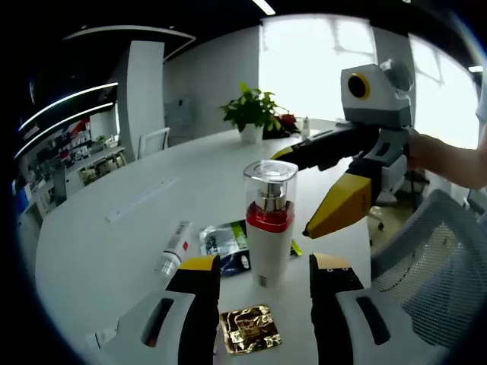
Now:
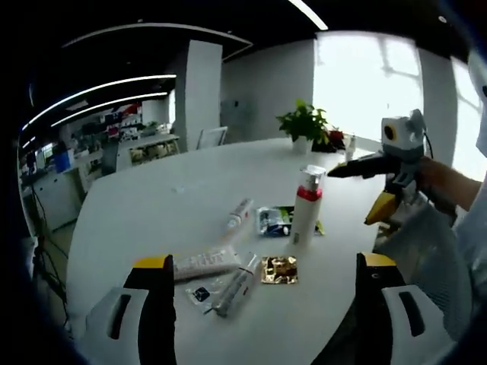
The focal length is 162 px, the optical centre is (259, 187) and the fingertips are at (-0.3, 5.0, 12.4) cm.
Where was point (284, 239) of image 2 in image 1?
[244, 277]
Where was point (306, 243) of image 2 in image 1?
[278, 279]
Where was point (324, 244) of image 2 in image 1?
[302, 269]
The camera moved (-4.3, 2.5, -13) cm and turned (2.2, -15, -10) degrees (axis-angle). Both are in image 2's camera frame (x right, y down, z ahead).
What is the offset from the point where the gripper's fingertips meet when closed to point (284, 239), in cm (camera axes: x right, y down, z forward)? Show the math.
Same point in image 1: (244, 277)
Lens distortion: too large to triangulate
Depth ≈ 33.6 cm
Right of the camera ≈ 5.3 cm
Down from the camera ≈ 11.3 cm
Offset = (right, down, depth) - fingertips = (5.3, 11.3, 33.6) - (-0.3, 5.0, 12.4) = (5.6, 6.3, 21.2) cm
Between the fingers? no
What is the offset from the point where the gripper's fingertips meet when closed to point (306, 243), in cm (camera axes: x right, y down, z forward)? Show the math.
Same point in image 1: (278, 279)
Lens distortion: too large to triangulate
Depth ≈ 29.3 cm
Right of the camera ≈ 9.1 cm
Down from the camera ≈ 11.0 cm
Offset = (right, down, depth) - fingertips = (9.1, 11.0, 29.3) - (-0.3, 5.0, 12.4) = (9.4, 6.0, 16.9) cm
Between the fingers? no
